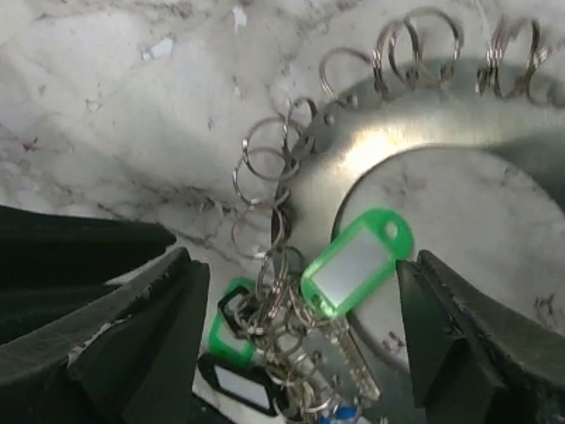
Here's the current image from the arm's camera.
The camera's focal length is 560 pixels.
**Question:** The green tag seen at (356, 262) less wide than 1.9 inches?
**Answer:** yep

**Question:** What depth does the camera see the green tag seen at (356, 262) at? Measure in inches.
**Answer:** approx. 7.9 inches

